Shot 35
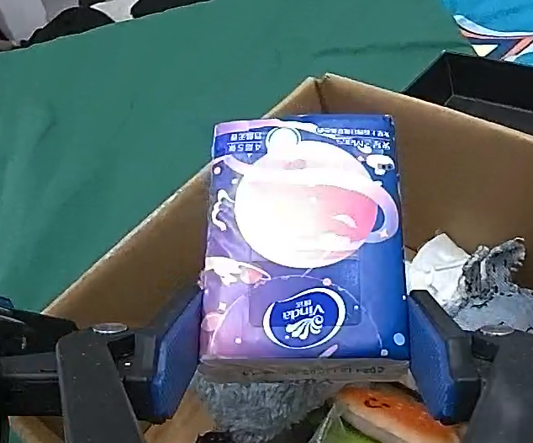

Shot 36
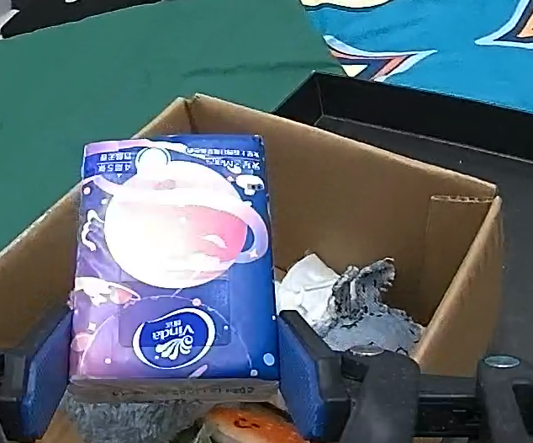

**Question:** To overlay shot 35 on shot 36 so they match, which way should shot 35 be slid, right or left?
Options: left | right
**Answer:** left

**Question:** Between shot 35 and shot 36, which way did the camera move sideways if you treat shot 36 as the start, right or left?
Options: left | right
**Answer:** left

